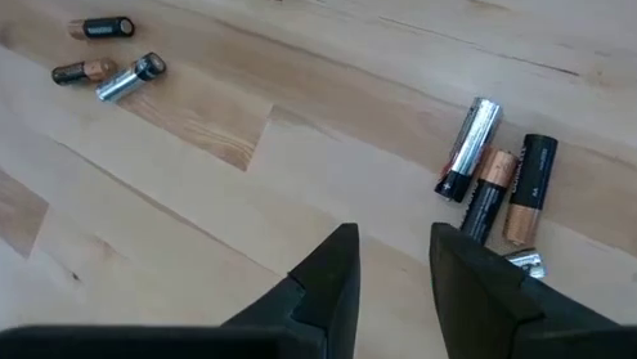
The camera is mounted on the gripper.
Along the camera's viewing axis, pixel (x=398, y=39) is 21.8 cm out.
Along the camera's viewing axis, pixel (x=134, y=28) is 29.9 cm out.
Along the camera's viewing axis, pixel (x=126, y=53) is 30.0 cm out.
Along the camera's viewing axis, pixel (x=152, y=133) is 28.5 cm out.
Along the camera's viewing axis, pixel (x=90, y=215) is 30.4 cm out.
